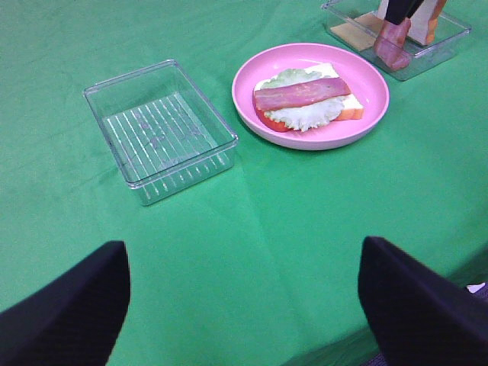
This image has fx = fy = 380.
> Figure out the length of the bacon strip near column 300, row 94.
Approximately 12.6 centimeters.
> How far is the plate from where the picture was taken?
Approximately 53.8 centimeters.
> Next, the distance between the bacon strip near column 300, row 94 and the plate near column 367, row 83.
Approximately 10.8 centimeters.
